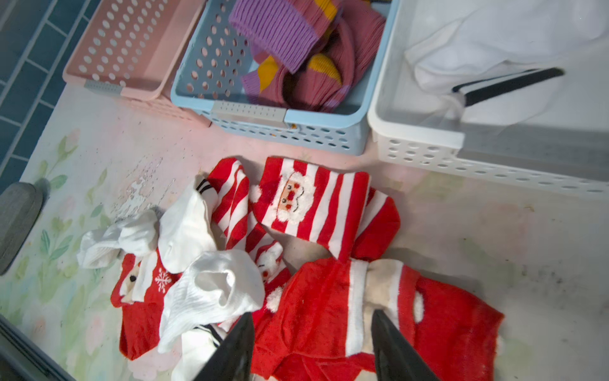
What planar move lines the claw up with the white basket @ (495,155), no forward motion (m)? Use a full sentence.
The lateral and vertical move bringing the gripper in line with the white basket @ (495,155) is 0.118 metres to the right and 0.050 metres up.
0.3 metres forward along the gripper axis — would that still leave it short of the blue basket @ (206,89)?
no
Lining up with the blue basket @ (206,89) — what's the left/right and up/down move for the gripper (m)? Use a full sentence.
The gripper is lined up with the blue basket @ (206,89) once it moves 0.127 metres to the left and 0.081 metres up.
In the approach direction, what's the distance between the fingertips and the white basket @ (495,155) (m)? Use a full sentence.
Measured along the approach axis, the fingertips are short of the white basket @ (495,155) by 0.070 metres.
